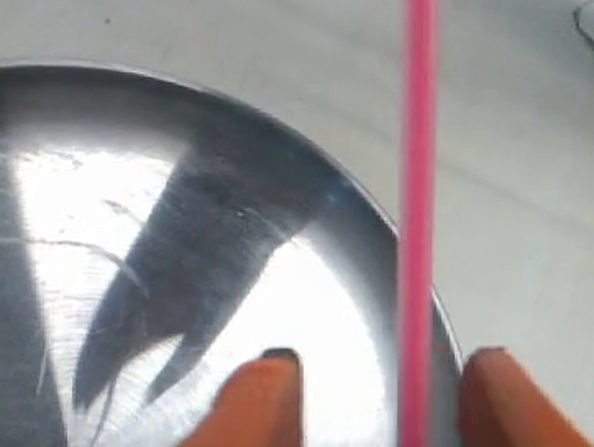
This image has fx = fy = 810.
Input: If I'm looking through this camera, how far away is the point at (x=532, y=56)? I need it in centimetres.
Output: approximately 34.9 centimetres
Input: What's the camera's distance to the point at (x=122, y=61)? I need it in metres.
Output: approximately 0.300 metres
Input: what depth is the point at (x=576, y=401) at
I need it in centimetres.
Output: approximately 30.6 centimetres
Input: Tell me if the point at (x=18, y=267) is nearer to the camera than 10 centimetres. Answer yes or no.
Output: no
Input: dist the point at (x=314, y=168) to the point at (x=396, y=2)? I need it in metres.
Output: approximately 0.095 metres
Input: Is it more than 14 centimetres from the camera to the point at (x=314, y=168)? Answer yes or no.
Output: yes
